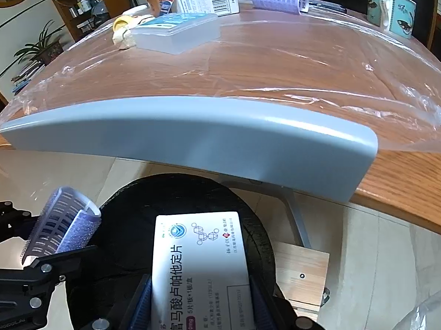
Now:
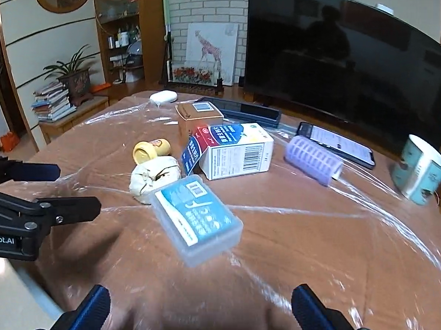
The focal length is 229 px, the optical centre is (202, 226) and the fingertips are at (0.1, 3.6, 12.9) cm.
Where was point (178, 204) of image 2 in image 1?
[156, 22]
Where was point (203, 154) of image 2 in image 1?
[173, 2]
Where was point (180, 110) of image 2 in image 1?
out of view
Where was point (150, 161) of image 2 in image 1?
[128, 23]
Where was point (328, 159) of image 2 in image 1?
out of view
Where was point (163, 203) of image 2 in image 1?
[143, 26]
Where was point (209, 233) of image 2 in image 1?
[186, 21]
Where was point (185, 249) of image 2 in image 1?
[166, 33]
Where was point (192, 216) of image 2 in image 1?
[169, 21]
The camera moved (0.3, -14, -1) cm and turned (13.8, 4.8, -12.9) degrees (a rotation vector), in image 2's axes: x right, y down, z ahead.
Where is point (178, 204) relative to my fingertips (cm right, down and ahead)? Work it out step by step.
In image 1: (156, 22)
Lens distortion: too large to triangulate
Depth ~ 19.8 cm
Right of the camera = (x - centre x) * depth / focal length = (178 - 202) * 19.8 / 229 = -2.1 cm
Down from the camera = (y - centre y) * depth / focal length = (204 - 226) * 19.8 / 229 = -1.9 cm
From the fingertips = (right, down, depth) - fingertips = (-2.1, -1.9, 19.8) - (0.1, 3.6, 12.9) = (-2.2, -5.5, 6.9) cm
Between the fingers? no
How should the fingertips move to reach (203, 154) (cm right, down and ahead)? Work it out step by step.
In image 1: (173, 2)
Lens distortion: too large to triangulate
Depth ~ 24.0 cm
Right of the camera ~ 0.2 cm
Down from the camera ~ -7.8 cm
From the fingertips = (right, down, depth) - fingertips = (0.2, -7.8, 24.0) - (0.1, 3.6, 12.9) = (0.1, -11.4, 11.1) cm
Between the fingers? no
